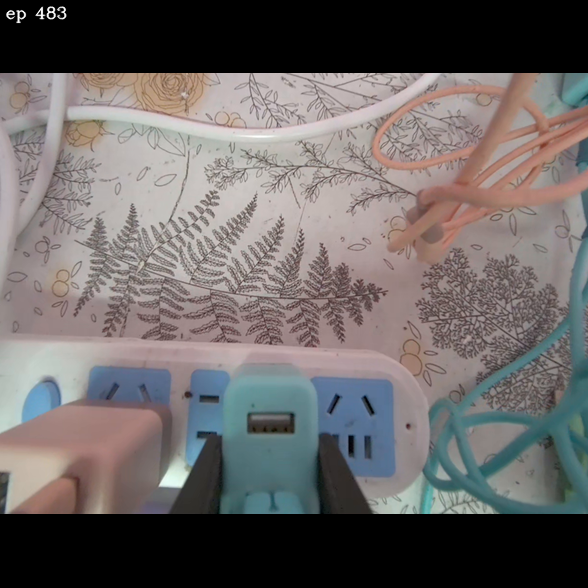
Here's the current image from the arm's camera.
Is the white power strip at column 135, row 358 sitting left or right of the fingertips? Left.
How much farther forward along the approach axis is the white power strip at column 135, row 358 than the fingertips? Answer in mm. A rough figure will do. ~44 mm.
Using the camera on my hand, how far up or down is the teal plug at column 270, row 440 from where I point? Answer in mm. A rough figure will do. 13 mm up.
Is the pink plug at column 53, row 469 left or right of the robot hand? Left.
